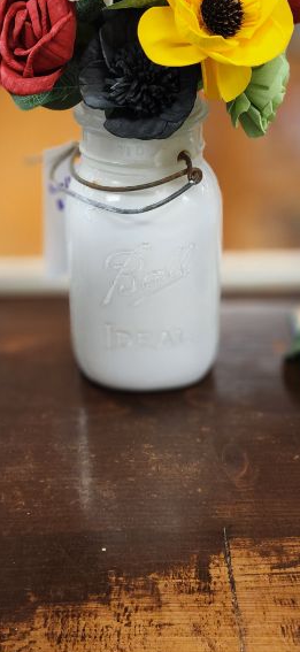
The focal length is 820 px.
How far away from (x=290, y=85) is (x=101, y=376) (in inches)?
81.8

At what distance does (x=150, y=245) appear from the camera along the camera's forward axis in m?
0.71

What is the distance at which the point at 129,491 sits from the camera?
0.71 m

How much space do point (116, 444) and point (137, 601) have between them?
0.17 meters

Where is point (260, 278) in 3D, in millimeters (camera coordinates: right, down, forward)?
(134, -58, 1000)

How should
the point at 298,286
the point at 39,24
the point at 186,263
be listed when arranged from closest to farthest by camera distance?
the point at 39,24
the point at 186,263
the point at 298,286

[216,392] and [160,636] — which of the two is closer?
[160,636]

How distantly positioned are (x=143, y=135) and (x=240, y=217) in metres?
1.57

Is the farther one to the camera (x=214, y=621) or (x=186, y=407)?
(x=186, y=407)

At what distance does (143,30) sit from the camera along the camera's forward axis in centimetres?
57

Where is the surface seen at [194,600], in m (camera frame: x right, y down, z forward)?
(0.03, 0.20, 0.62)

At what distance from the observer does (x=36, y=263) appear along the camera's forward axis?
3.34 ft

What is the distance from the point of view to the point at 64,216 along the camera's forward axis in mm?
826

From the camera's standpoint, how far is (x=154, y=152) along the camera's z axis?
681mm

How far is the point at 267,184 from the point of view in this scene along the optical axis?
239 centimetres

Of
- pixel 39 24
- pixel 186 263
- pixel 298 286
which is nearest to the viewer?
pixel 39 24

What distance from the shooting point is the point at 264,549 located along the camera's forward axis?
654mm

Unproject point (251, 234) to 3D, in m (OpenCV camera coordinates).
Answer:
(0.26, -0.24, 2.13)

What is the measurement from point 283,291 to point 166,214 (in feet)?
1.11

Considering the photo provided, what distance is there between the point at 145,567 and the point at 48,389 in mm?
245

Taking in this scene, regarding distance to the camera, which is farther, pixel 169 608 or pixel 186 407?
pixel 186 407

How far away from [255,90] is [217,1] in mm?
78

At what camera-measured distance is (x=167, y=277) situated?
727mm
